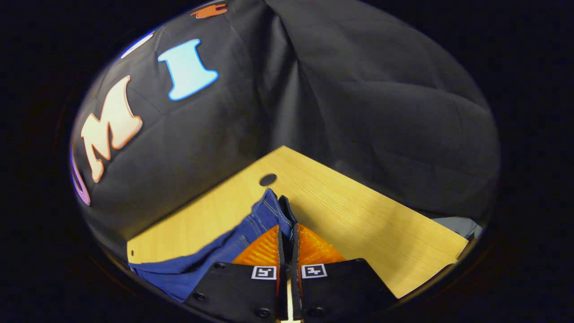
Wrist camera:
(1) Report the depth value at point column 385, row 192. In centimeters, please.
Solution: 54.8 cm.
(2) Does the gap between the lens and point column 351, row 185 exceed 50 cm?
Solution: No.
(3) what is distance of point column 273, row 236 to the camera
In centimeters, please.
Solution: 11.1 cm.
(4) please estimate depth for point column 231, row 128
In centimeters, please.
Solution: 44.3 cm.
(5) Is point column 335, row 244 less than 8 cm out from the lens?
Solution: No.
